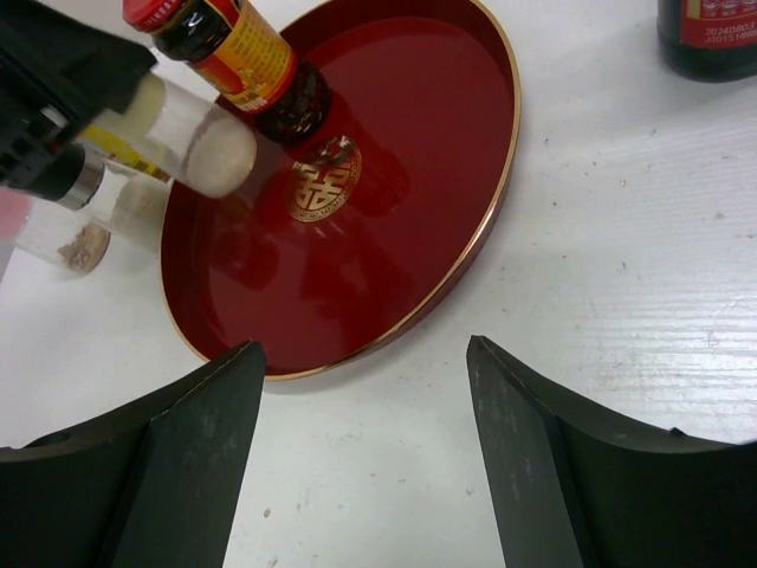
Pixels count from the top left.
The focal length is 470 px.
[request] Would lining up on the plate @ (324, 259) mean heading right?
[reply] No
[request] How far back from the lens is the red-capped jar @ (221, 38)? (Unit: cm)
[reply] 28.1 cm
[request] How far ahead along the tool axis is the plate @ (324, 259) from the TCP? (Unit: cm)
[reply] 13.4 cm
[request] I need to line up with the red-capped jar @ (221, 38). How far sideways? (Unit: cm)
[reply] 9.0 cm to the left
